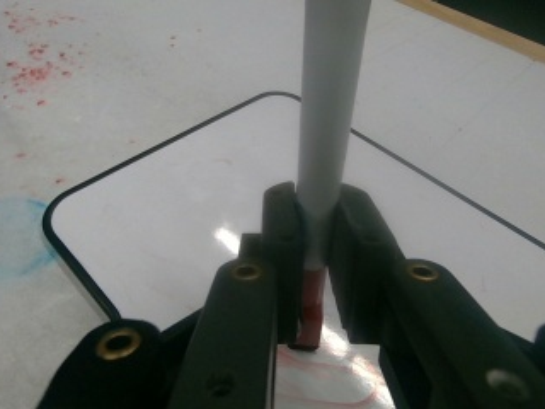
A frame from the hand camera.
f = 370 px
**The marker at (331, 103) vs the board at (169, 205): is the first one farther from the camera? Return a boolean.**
false

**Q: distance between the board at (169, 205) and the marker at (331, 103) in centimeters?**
approx. 11.7 centimeters

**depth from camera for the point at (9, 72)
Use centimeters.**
approx. 23.3 centimeters

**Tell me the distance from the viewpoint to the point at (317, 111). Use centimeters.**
approx. 7.4 centimeters

